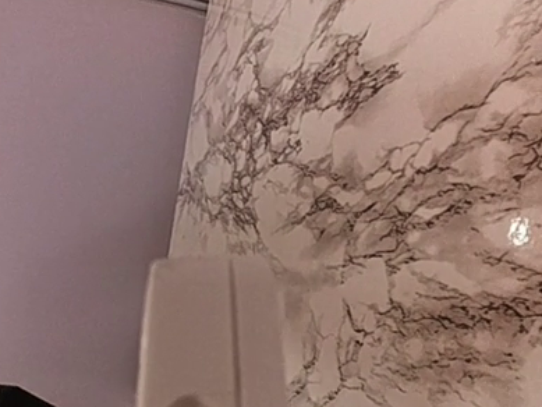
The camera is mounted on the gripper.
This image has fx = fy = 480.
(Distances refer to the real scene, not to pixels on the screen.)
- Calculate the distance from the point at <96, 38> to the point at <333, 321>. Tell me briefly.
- 70.5 centimeters
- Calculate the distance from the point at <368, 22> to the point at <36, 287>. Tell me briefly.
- 65.6 centimeters
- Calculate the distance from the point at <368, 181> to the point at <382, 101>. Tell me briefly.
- 4.8 centimeters
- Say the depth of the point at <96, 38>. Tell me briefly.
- Close to 77.8 centimeters.
